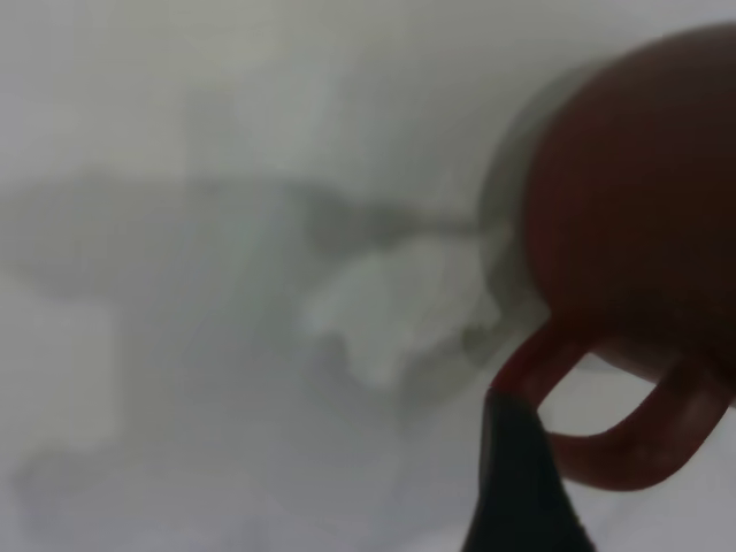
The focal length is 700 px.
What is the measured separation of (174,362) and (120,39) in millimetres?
89

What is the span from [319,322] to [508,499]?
123 mm

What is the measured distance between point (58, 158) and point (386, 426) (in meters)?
0.120

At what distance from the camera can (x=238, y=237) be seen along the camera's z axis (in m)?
0.200

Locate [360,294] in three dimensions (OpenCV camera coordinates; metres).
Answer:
(-0.005, 0.003, 0.210)

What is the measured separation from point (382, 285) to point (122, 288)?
0.073 m

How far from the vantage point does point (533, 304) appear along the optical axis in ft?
0.726

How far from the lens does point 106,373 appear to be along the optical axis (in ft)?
0.643

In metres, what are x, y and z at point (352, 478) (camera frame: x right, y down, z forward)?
(-0.007, 0.059, 0.215)

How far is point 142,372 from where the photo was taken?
198 millimetres

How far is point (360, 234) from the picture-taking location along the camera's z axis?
20.8 cm

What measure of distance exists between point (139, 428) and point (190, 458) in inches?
0.66

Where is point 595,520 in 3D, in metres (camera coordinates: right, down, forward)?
(0.073, 0.079, 0.236)

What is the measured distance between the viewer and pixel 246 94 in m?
0.197

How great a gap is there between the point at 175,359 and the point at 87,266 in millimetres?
35

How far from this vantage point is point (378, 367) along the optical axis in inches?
8.40

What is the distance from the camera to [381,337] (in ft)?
0.697

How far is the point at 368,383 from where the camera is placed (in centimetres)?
21.3
